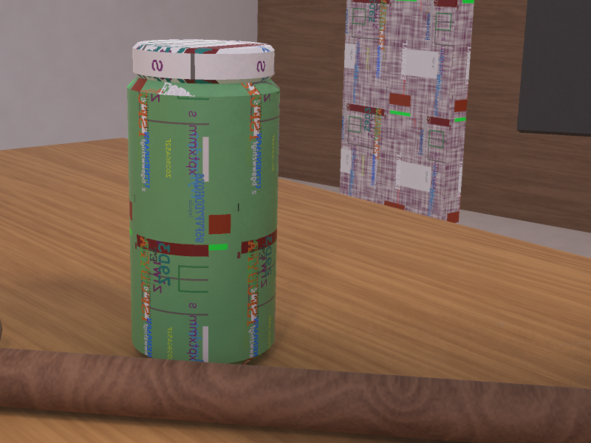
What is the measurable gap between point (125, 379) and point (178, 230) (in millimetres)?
73

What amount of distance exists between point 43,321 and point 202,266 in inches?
4.96

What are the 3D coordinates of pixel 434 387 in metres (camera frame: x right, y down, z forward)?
(0.055, 0.066, 0.379)

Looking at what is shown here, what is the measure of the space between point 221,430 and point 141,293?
8.6 cm

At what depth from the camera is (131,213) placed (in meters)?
0.45

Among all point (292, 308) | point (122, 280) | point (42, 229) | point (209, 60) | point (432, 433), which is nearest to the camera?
point (432, 433)

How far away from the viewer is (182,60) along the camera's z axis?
41.0 cm

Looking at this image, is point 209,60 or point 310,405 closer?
point 310,405

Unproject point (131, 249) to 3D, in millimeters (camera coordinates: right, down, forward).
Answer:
(-78, 14, 452)

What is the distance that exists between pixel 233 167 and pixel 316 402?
111 millimetres

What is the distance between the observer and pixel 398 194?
2.02m

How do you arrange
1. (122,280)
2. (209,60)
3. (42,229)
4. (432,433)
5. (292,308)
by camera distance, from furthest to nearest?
1. (42,229)
2. (122,280)
3. (292,308)
4. (209,60)
5. (432,433)

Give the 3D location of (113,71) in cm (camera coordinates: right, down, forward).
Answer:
(-65.5, -53.8, 342.5)

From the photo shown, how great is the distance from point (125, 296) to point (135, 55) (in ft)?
0.57

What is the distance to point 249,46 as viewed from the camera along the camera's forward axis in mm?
433

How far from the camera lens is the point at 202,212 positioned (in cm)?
42.4

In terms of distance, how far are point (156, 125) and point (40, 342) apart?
0.450 ft

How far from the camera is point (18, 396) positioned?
393mm

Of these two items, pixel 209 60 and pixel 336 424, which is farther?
pixel 209 60

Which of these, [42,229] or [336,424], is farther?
[42,229]

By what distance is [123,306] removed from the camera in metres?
0.54

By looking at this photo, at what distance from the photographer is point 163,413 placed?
15.30 inches

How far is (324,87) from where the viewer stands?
386.2 centimetres
